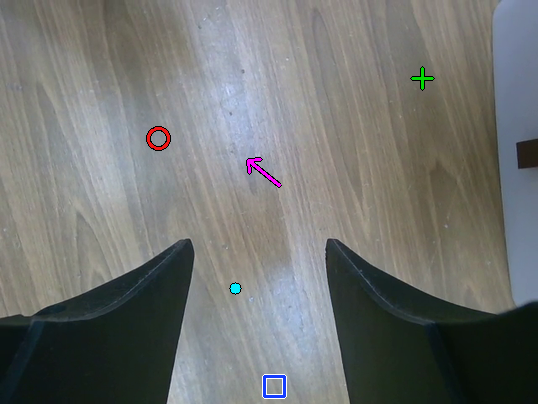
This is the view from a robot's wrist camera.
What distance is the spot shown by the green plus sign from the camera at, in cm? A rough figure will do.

About 27 cm

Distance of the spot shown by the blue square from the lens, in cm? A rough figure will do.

About 26 cm

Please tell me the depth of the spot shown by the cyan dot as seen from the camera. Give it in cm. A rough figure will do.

About 25 cm

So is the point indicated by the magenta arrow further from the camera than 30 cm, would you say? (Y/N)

N

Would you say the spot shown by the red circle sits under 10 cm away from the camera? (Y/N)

N

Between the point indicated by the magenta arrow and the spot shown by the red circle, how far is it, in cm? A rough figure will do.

About 7 cm

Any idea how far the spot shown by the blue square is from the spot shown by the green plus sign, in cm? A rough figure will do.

About 27 cm

